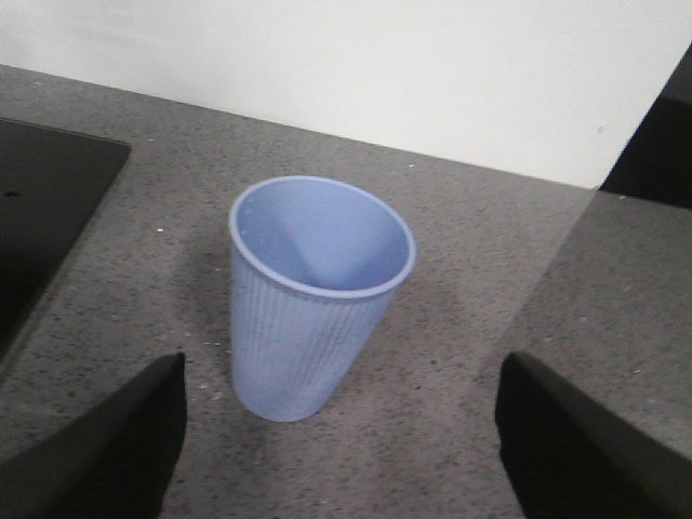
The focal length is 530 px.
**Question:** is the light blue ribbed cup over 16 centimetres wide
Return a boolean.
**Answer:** false

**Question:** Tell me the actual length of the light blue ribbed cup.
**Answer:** about 11.4 centimetres

